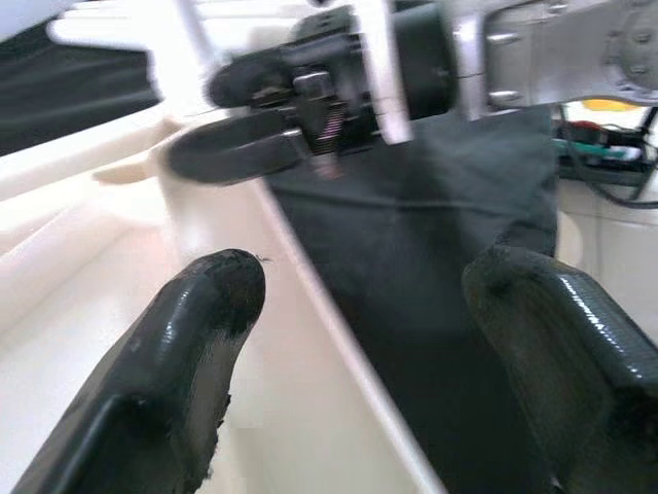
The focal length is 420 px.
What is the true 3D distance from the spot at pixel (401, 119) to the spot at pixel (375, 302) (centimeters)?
8.3
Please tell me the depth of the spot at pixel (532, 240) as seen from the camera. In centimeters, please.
21.9
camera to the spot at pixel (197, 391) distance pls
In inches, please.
2.5
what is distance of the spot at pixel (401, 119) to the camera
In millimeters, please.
182
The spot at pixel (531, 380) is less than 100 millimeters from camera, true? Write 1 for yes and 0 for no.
1
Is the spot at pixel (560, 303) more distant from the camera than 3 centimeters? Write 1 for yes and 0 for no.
1
